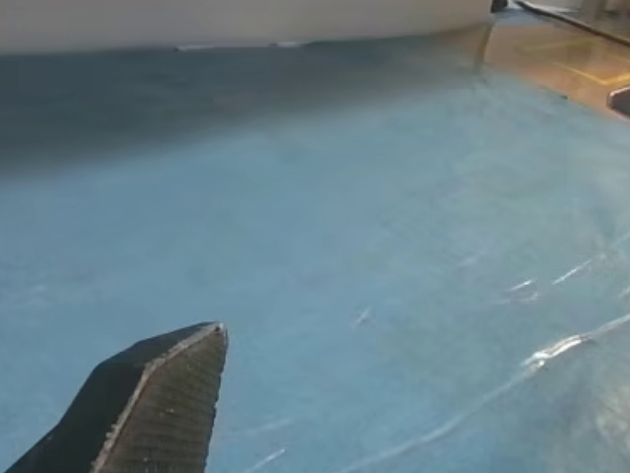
Q: How far back from the lens is the surface at (14, 364)?
A: 0.234 m
Q: Looking at this photo, what's the depth of the surface at (396, 261)?
A: 0.327 m
Q: Can you see whether the surface at (516, 177) or the surface at (149, 310) is farther from the camera?
A: The surface at (516, 177)
Q: Determine whether the surface at (149, 152) is positioned at a distance of less than 1 m from the camera. Write 1 for yes and 0 for no.
A: 1
Q: What depth would a depth sensor at the camera report for the surface at (561, 393)?
A: 0.254 m
Q: Would the surface at (568, 369) be more than 0.6 m from the camera in this shot? Write 1 for yes and 0 for no.
A: 0
